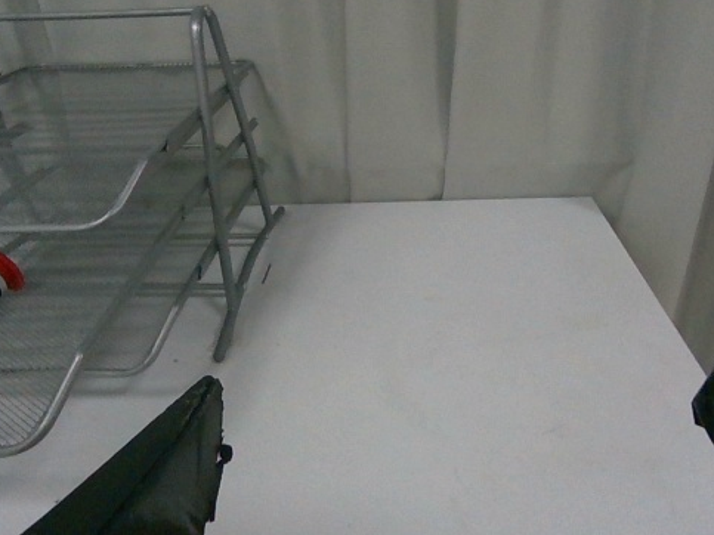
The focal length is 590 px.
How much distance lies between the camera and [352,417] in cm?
44.2

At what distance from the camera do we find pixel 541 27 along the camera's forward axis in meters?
0.591

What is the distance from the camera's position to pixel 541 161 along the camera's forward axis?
68.4 centimetres

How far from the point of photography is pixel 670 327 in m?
0.508

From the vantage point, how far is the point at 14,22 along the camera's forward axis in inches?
23.90

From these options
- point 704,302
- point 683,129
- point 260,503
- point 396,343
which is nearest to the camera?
point 260,503

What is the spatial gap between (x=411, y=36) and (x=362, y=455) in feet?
1.391

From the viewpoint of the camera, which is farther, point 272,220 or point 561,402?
point 272,220

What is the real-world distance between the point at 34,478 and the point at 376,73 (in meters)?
0.478

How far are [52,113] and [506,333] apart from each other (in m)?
0.538

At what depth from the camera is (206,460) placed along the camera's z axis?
95mm

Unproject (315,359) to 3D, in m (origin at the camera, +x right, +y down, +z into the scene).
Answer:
(-0.034, 0.077, 0.497)

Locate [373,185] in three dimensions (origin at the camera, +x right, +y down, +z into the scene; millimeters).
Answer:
(20, -100, 714)

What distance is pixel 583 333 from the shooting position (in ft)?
1.659

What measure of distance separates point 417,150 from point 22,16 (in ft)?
1.369

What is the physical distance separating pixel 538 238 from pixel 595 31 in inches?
8.87

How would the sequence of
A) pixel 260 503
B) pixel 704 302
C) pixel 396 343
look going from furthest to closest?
pixel 704 302, pixel 396 343, pixel 260 503

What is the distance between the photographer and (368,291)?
1.886 ft

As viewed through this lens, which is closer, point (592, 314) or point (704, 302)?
point (592, 314)

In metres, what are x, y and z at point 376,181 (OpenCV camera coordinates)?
(0.024, -0.105, 0.710)

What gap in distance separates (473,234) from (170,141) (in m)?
0.352

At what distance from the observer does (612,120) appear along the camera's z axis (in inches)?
25.44
